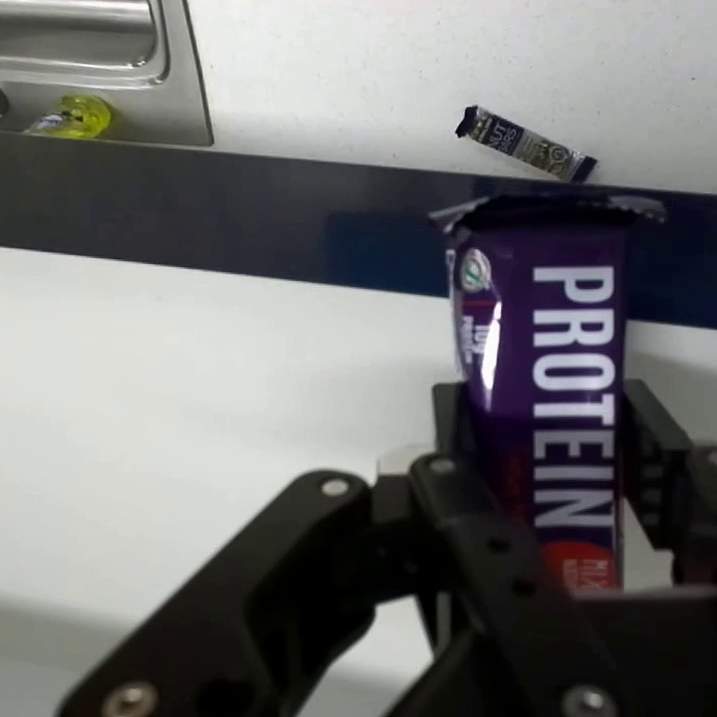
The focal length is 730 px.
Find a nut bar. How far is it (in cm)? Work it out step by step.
Pixel: (526, 142)
Edge pixels: (462, 119), (589, 173)
Span in the image = sqrt((589 - 462)^2 + (173 - 119)^2) = 138 px
Physical span ≈ 16.3 cm
Distance from the camera = focal length * physical span / span in the image = 730 * 16.3 / 138 = 86.2 cm
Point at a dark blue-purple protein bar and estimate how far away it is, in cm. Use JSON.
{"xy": [545, 328], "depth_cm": 14.6}
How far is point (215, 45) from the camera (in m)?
0.849
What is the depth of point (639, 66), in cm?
76.9
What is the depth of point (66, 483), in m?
0.302
